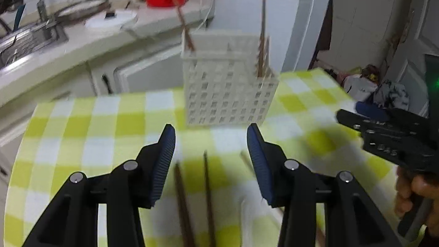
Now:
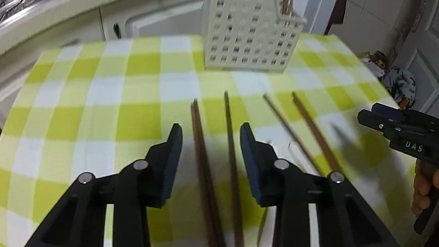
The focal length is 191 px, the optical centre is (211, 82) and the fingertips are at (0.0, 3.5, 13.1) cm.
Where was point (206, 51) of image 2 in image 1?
[186, 111]
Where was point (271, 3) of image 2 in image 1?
[242, 70]
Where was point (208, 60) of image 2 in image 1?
[188, 121]
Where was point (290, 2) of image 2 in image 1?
[266, 57]
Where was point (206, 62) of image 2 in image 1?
[187, 122]
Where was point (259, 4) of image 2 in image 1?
[231, 72]
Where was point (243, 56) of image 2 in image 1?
[221, 116]
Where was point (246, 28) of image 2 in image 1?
[221, 93]
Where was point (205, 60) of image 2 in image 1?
[187, 119]
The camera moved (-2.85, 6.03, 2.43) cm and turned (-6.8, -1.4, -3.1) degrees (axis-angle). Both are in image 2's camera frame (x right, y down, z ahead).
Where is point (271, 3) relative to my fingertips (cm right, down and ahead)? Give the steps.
Match in image 1: (242, 70)
Lens distortion: too large to triangulate
Estimated depth ~ 22.9 cm
Right of the camera ~ 7.9 cm
Down from the camera ~ -10.5 cm
From the fingertips = (right, down, depth) - fingertips = (7.9, -10.5, 22.9) - (0.0, 3.5, 13.1) = (7.9, -14.0, 9.8) cm
Between the fingers? no
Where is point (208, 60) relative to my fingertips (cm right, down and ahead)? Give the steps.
Match in image 1: (188, 121)
Lens distortion: small
Corrected for the turn = (188, 121) rotated by (6.8, 1.4, 3.1) degrees = (192, 97)
Parallax in y = 97 - 60 = 37 px
Pixels from centre = 97 - 82 = 15 px
Depth = (focal length * move down - pixels from centre * move ahead) / parallax = (191 * 6.03 - 15 * 2.43) / 37 = (1151.73 - 36.45) / 37 = 1115.28 / 37 = 30.1 cm
Right of the camera = (x - centre x) * depth / focal length = (208 - 211) * 30.1 / 191 = -0.5 cm
Down from the camera = (y - centre y) * depth / focal length = (60 - 82) * 30.1 / 191 = -3.5 cm
From the fingertips = (right, down, depth) - fingertips = (-0.5, -3.5, 30.1) - (0.0, 3.5, 13.1) = (-0.5, -7.0, 17.0) cm
Between the fingers? no
